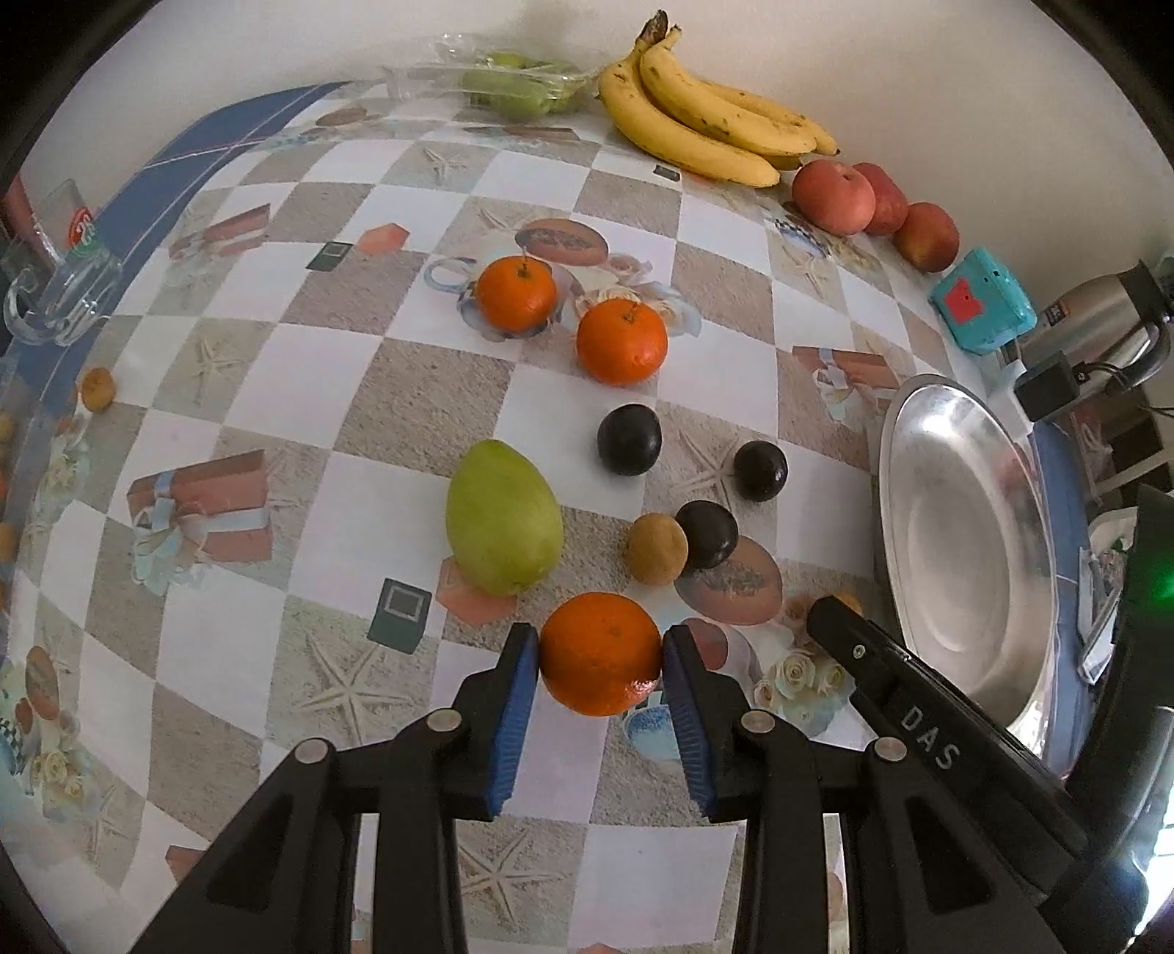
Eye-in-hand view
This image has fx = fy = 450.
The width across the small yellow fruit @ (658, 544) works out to 2 centimetres.
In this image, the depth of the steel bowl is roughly 23 centimetres.
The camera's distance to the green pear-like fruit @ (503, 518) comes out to 14 centimetres.
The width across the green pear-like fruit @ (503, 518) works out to 4 centimetres.
